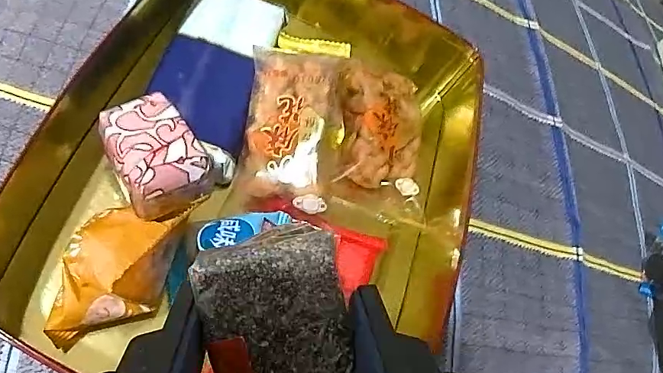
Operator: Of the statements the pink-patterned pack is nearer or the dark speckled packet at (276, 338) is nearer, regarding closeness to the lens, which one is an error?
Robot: the pink-patterned pack is nearer
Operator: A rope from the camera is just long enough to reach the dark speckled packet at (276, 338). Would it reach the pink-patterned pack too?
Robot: no
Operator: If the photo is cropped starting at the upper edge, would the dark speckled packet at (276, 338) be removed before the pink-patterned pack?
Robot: no
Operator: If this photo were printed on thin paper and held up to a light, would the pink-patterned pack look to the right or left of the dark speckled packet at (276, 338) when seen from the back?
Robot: right
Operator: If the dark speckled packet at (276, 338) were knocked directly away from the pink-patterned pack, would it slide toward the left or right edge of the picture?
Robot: right
